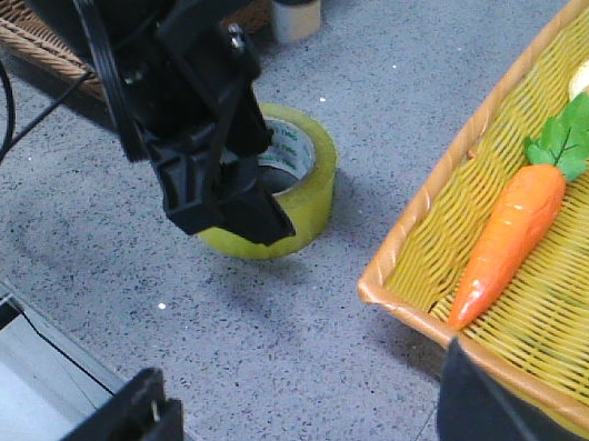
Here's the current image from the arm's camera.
- what's the side-to-side gap from the fingers to the yellow basket at x=567, y=339
- 6.5 inches right
- what's the side-to-side gap from the fingers to the toy carrot
- 5.8 inches right
- How far apart are the jaw tips and the tape at x=302, y=150?
- 11.9 inches
- What is the depth value of the yellow basket at x=567, y=339?
- 13.5 inches
- What's the approach-axis offset to the toy carrot from the fingertips?
- 9.9 inches
